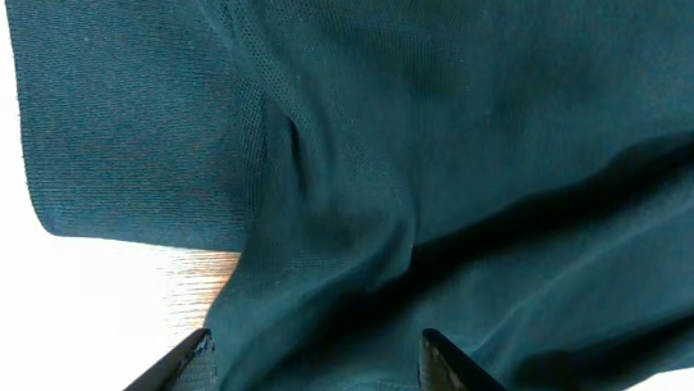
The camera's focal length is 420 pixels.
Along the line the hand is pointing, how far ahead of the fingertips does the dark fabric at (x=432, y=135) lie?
7.0 centimetres.
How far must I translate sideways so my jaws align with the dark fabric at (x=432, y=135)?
4.0 centimetres right.
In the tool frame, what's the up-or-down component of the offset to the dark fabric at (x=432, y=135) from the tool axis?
2.9 centimetres up.
